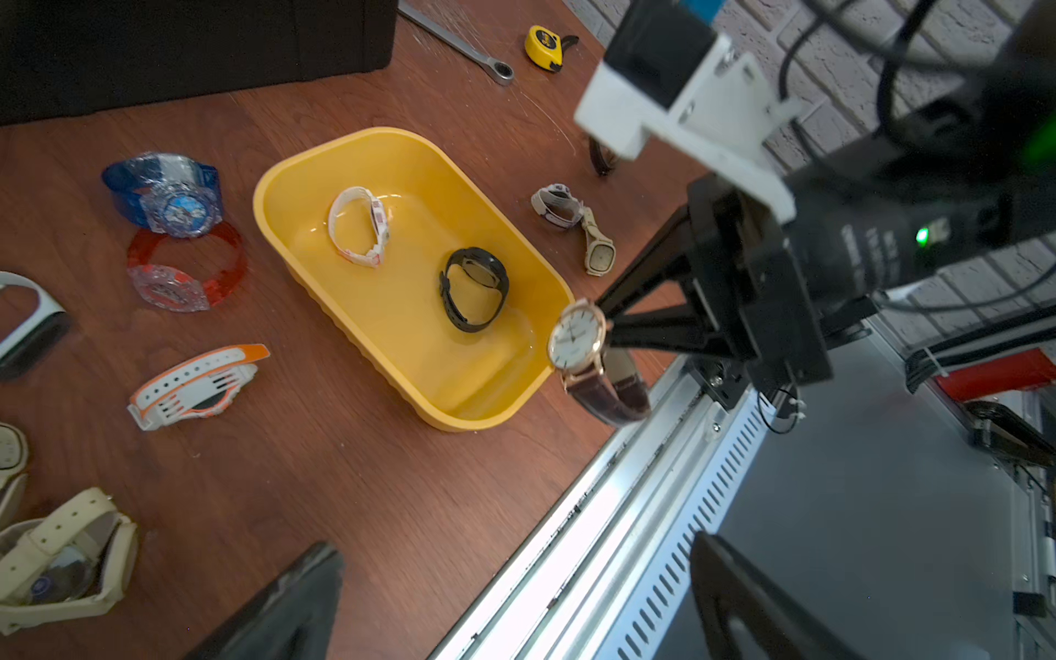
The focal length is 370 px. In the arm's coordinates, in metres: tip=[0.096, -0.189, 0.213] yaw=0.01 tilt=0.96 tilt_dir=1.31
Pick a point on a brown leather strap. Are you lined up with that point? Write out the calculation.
Brown leather strap: pixel (617, 402)
Where the gripper would land if lowered straight down: (423, 531)
Gap right in the picture ≈ 0.074 m
Gap up in the picture ≈ 0.056 m
Picture right, in the arm's axes = (cos(yaw), sin(yaw)) = (cos(0.01), sin(0.01)) = (1.000, 0.010)
Picture up, in the arm's axes = (-sin(yaw), cos(yaw)) = (-0.010, 1.000)
Move = gap right · picture right + gap up · picture up = 0.074 · (1.000, 0.010) + 0.056 · (-0.010, 1.000) = (0.073, 0.057) m
New position = tip + move = (0.096, -0.189) + (0.073, 0.057) = (0.169, -0.132) m
Length of the move = √(0.073² + 0.057²) = 0.093 m
Lined up (within 0.02 m)? 0.093 ≥ 0.02, so no
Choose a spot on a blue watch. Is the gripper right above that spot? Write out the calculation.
Blue watch: pixel (163, 188)
Where the gripper would land if lowered straight down: (423, 531)
Gap right in the picture ≈ -0.197 m
Gap up in the picture ≈ 0.195 m
Picture right, in the arm's axes = (cos(yaw), sin(yaw)) = (cos(0.01), sin(0.01)) = (1.000, 0.010)
Picture up, in the arm's axes = (-sin(yaw), cos(yaw)) = (-0.010, 1.000)
Move = gap right · picture right + gap up · picture up = -0.197 · (1.000, 0.010) + 0.195 · (-0.010, 1.000) = (-0.199, 0.193) m
New position = tip + move = (0.096, -0.189) + (-0.199, 0.193) = (-0.103, 0.004) m
Length of the move = √((-0.199)² + 0.193²) = 0.277 m
Lined up (within 0.02 m)? 0.277 ≥ 0.02, so no
